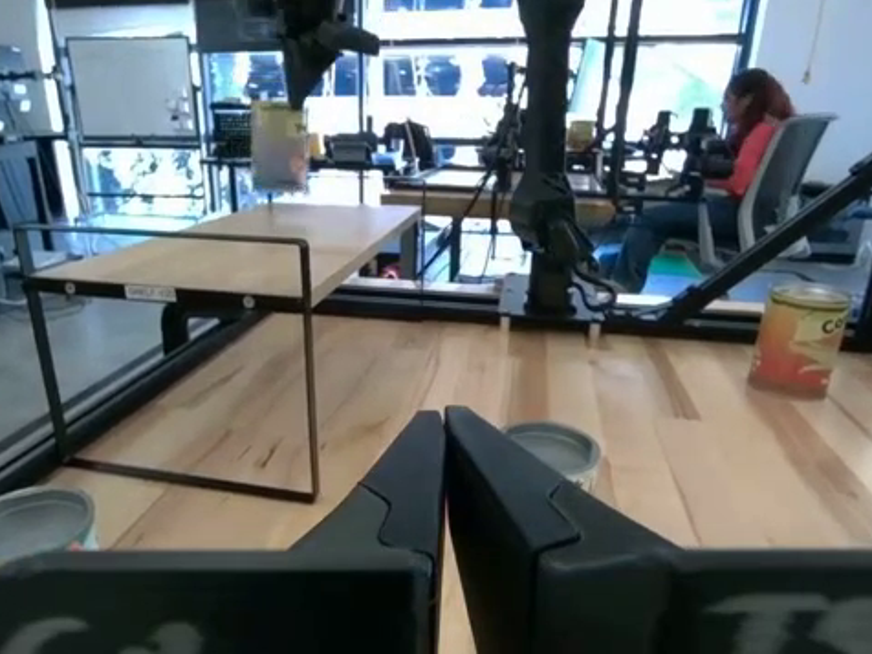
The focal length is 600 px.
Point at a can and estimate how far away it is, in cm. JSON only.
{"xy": [805, 317], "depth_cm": 56.1}
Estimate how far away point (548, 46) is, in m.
0.635
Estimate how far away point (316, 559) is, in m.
0.036
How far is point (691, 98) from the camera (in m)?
3.599
